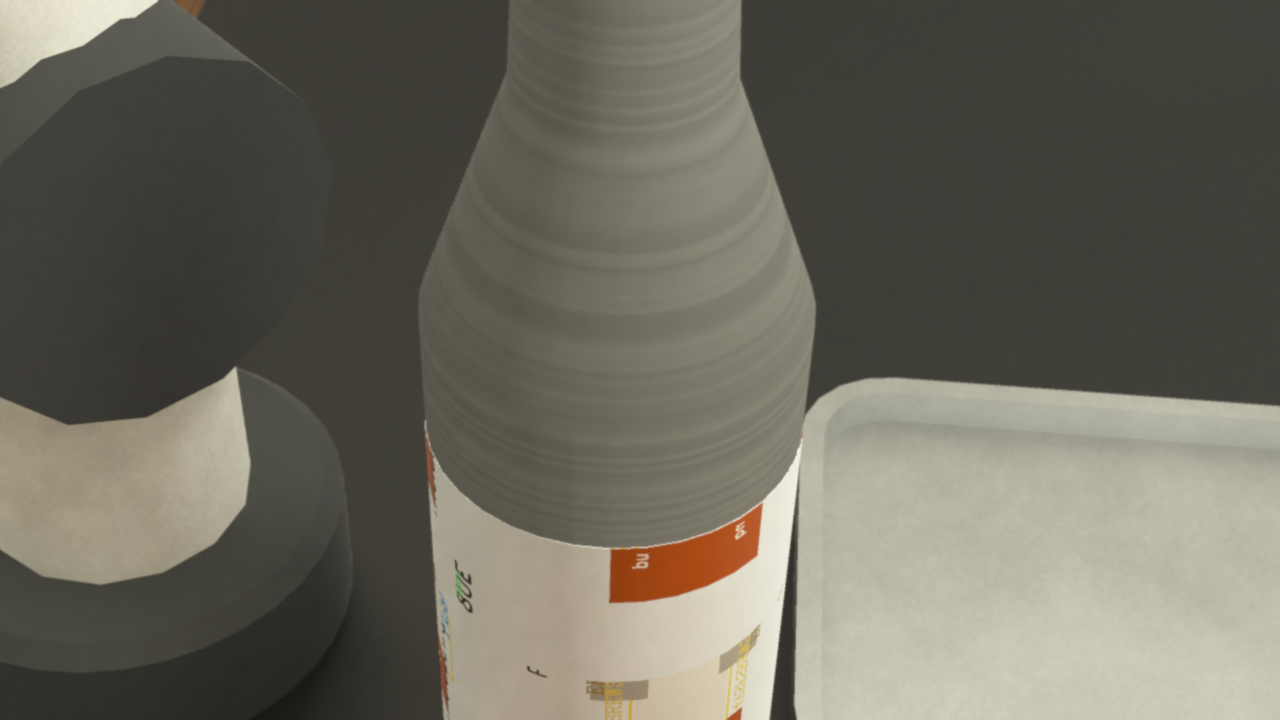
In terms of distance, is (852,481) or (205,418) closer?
(205,418)

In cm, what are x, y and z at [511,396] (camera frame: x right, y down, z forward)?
(-1.8, 0.5, 26.3)

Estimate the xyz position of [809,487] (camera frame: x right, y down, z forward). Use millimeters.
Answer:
(39, 29, 432)

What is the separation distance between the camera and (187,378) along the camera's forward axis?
1.106 ft

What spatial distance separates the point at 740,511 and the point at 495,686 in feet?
0.184

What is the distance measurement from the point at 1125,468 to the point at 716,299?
225 mm

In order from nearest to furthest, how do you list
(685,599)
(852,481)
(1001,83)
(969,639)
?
(685,599)
(969,639)
(852,481)
(1001,83)

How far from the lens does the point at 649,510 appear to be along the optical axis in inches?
10.69

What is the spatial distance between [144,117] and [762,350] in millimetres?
109

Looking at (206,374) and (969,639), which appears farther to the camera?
(969,639)

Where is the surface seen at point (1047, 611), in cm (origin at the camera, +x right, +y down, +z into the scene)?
(9.1, 5.6, 41.8)

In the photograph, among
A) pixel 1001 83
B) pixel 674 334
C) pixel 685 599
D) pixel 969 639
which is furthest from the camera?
pixel 1001 83

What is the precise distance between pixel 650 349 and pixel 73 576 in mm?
169

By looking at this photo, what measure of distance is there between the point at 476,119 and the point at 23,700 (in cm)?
24.9

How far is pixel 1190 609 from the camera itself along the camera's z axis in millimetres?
420

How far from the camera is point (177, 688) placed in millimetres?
371

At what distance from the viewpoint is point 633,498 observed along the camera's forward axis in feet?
0.884

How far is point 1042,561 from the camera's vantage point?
42.9 cm

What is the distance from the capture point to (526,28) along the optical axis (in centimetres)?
24.3

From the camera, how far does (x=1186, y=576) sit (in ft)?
1.401

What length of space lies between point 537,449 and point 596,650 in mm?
42

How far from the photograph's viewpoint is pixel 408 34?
23.54 inches
